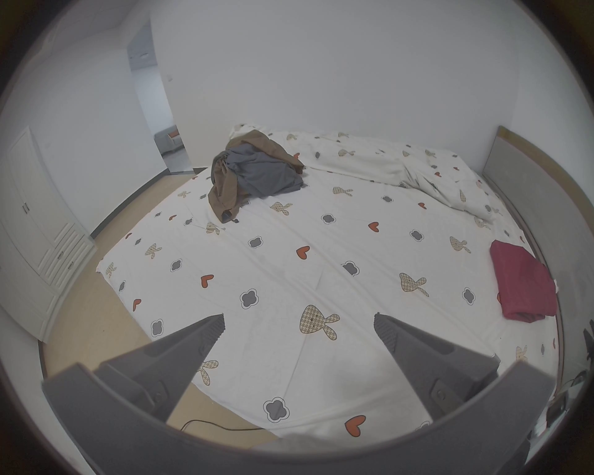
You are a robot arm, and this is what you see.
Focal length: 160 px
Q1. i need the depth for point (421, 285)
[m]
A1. Approximately 0.321 meters

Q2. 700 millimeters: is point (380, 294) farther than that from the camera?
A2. No

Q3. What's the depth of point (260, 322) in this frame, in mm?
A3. Approximately 311 millimeters

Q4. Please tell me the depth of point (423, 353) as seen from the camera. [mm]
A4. Approximately 46 millimeters

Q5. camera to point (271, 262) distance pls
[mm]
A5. Approximately 415 millimeters

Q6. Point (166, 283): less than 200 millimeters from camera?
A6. No

